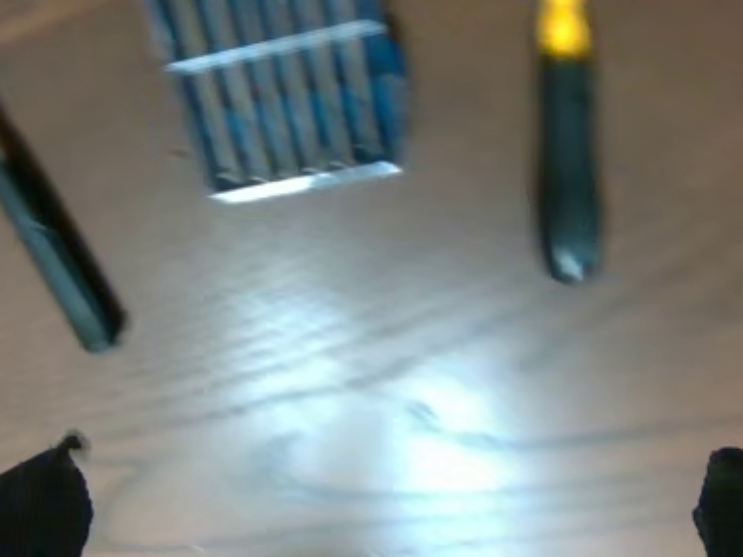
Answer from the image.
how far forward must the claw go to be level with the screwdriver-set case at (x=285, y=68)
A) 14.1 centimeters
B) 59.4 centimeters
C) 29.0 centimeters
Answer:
A)
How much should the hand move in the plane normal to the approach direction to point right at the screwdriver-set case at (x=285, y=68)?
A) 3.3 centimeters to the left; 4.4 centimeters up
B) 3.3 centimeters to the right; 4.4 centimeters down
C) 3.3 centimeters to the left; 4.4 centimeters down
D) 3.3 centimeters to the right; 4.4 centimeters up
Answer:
A)
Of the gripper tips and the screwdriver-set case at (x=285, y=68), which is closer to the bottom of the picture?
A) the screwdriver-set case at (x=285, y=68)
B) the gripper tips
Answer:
B)
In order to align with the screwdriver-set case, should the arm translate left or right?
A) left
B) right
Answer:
A)
